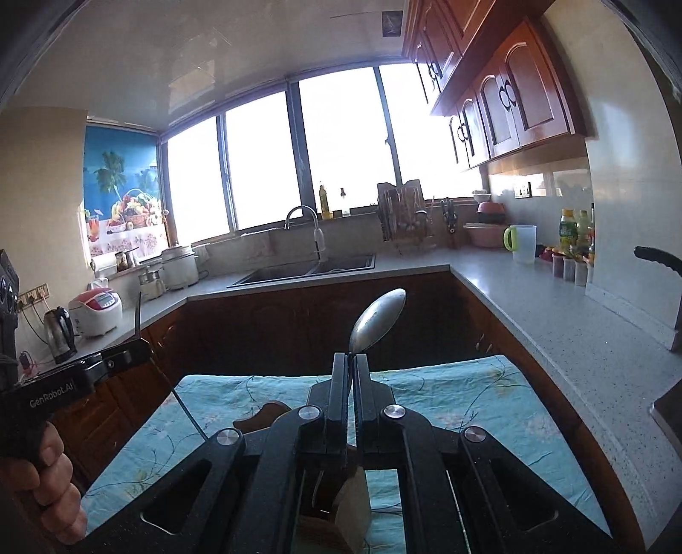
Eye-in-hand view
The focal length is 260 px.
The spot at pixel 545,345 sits 392 mm from the camera.
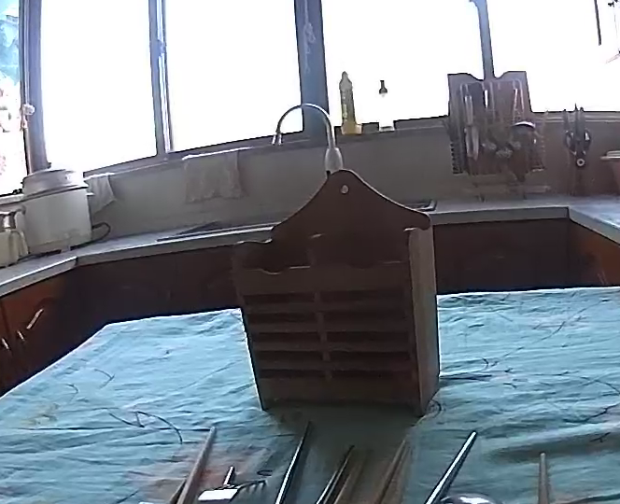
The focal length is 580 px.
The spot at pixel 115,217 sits 2244 mm from the camera.
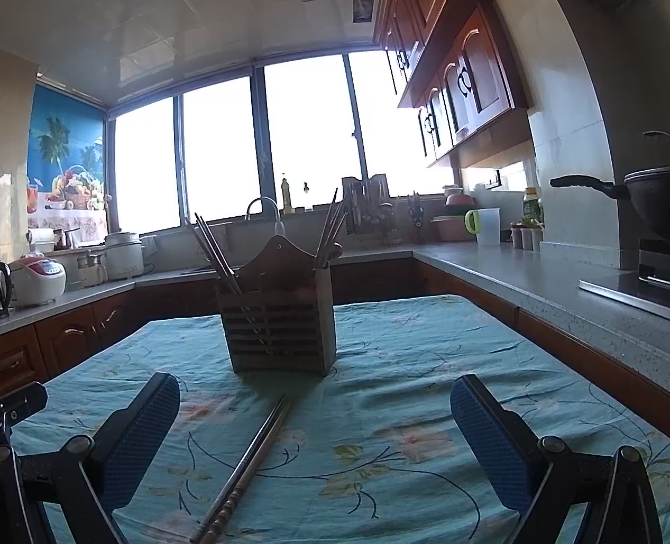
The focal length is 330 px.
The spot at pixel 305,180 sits 2130 mm from the camera.
